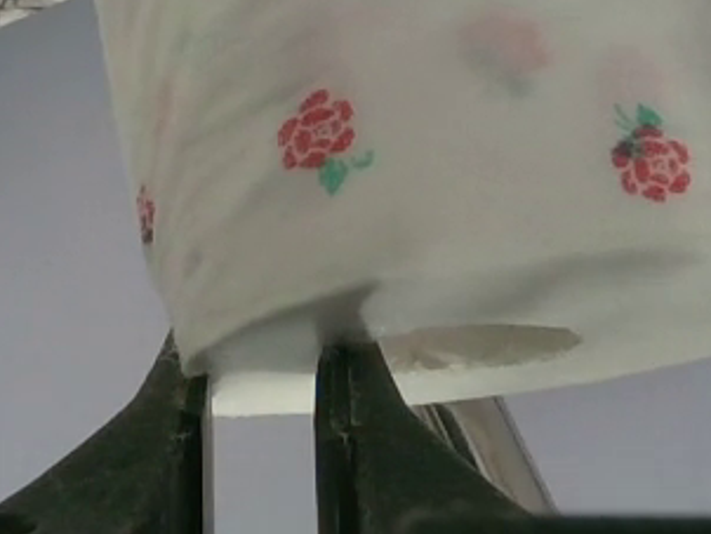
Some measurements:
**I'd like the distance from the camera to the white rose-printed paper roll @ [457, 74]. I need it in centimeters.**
11.5 centimeters

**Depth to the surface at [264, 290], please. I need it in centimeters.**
11.7 centimeters

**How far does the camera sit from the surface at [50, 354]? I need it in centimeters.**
36.5 centimeters

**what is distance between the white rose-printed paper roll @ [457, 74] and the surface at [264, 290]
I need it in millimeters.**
36 millimeters

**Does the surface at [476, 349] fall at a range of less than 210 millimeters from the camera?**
Yes

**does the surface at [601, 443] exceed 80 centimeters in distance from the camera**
No

